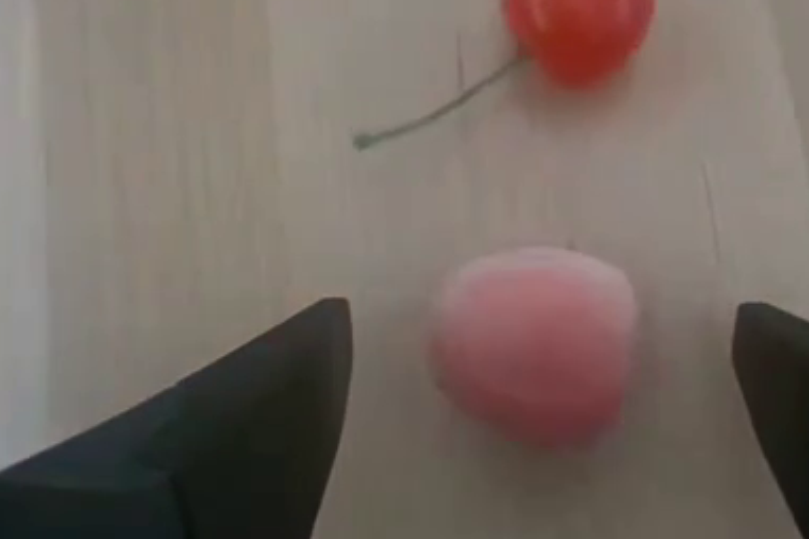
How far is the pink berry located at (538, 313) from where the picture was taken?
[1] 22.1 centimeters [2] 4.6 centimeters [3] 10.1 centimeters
[3] 10.1 centimeters
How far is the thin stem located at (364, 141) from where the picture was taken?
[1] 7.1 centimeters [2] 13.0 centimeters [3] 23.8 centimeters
[2] 13.0 centimeters
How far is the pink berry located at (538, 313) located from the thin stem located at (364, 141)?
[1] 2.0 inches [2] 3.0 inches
[1] 2.0 inches
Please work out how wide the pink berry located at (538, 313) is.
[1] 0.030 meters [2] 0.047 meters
[1] 0.030 meters
